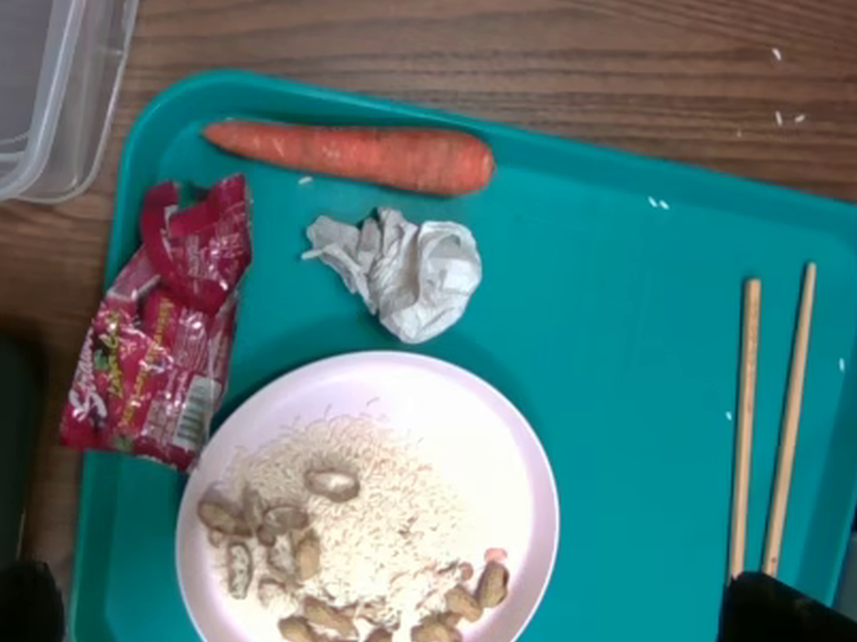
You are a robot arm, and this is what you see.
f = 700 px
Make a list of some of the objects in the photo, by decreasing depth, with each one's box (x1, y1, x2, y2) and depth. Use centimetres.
wooden chopstick: [763, 262, 816, 576], 38.8 cm
wooden chopstick: [729, 277, 761, 578], 37.3 cm
orange carrot: [203, 122, 495, 194], 30.6 cm
crumpled white paper: [303, 207, 482, 343], 30.5 cm
red snack wrapper: [60, 175, 252, 471], 30.1 cm

